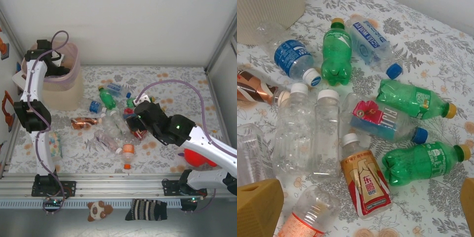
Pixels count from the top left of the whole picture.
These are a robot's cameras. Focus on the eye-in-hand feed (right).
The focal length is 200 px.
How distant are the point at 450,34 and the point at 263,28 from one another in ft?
1.525

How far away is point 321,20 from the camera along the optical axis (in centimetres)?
49.4

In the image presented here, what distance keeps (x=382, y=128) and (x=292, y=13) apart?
34.1 cm

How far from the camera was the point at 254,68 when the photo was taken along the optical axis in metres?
0.423

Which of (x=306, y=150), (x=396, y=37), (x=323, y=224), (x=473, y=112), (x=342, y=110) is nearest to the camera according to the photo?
(x=323, y=224)

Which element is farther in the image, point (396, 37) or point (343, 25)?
point (396, 37)

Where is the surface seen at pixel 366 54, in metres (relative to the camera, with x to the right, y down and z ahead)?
(0.025, -0.139, 0.418)

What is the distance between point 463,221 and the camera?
0.331 m

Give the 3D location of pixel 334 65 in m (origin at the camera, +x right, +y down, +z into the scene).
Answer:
(-0.041, -0.102, 0.377)

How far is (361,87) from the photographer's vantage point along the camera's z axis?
425 mm

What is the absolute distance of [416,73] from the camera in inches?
17.78

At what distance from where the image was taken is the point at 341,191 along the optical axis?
339mm

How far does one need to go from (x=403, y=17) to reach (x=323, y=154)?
43.6cm

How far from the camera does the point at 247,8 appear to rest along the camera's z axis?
36.5 centimetres

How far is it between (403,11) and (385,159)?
0.430 metres

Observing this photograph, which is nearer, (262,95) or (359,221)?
(359,221)

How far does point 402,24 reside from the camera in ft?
1.684

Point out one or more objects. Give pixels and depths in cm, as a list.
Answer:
- gold-and-red labelled bottle (365,182): 29.1 cm
- green bottle (424,163): 30.9 cm
